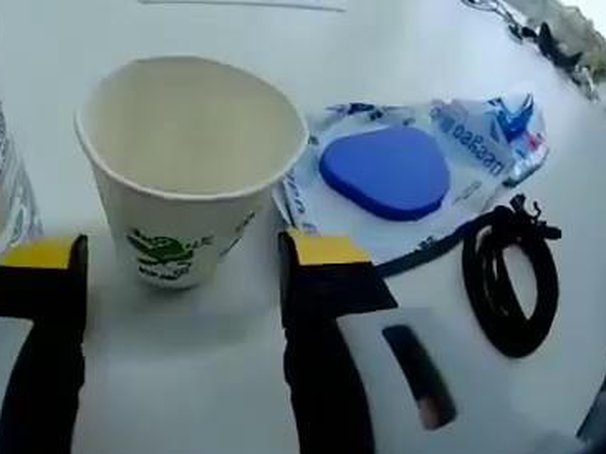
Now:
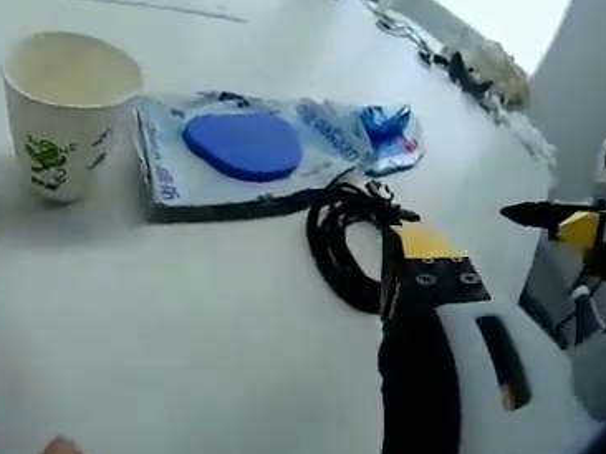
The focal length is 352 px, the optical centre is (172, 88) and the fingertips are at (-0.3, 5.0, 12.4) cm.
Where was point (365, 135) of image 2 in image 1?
[503, 139]
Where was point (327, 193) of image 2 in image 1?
[482, 221]
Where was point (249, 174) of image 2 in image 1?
[404, 213]
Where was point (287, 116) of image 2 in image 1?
[422, 125]
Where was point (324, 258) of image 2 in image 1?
[481, 303]
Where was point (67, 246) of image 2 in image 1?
[190, 346]
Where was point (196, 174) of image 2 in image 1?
[345, 223]
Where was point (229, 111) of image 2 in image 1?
[363, 128]
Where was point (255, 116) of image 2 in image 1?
[392, 131]
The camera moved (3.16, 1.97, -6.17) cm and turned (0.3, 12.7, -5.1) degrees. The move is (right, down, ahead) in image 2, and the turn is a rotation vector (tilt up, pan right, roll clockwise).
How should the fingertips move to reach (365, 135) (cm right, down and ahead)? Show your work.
Same point in image 1: (503, 139)
Lens distortion: too large to triangulate
Estimated depth: about 30.9 cm
Right of the camera: about 19.1 cm
Down from the camera: about 4.6 cm
Offset = (right, down, depth) - fingertips = (19.1, 4.6, 30.9) - (-0.3, 5.0, 12.4) = (19.4, -0.4, 18.5) cm
Between the fingers? no
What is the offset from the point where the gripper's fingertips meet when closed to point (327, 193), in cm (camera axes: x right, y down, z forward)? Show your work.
Same point in image 1: (482, 221)
Lens distortion: too large to triangulate
Estimated depth: about 25.4 cm
Right of the camera: about 12.4 cm
Down from the camera: about 8.3 cm
Offset = (right, down, depth) - fingertips = (12.4, 8.3, 25.4) - (-0.3, 5.0, 12.4) = (12.7, 3.3, 13.0) cm
Between the fingers? no
